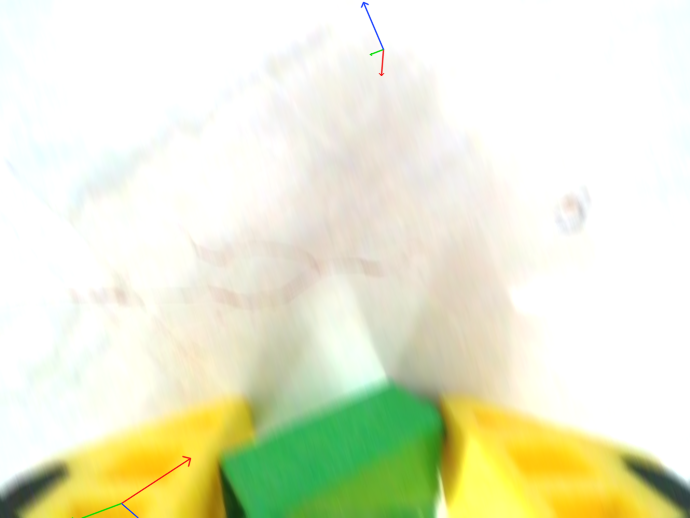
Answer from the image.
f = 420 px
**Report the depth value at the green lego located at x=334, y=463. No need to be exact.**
around 7 cm

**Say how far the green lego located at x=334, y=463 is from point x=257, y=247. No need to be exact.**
around 4 cm

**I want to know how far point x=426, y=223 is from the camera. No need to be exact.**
around 8 cm

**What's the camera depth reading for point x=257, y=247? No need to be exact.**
around 8 cm

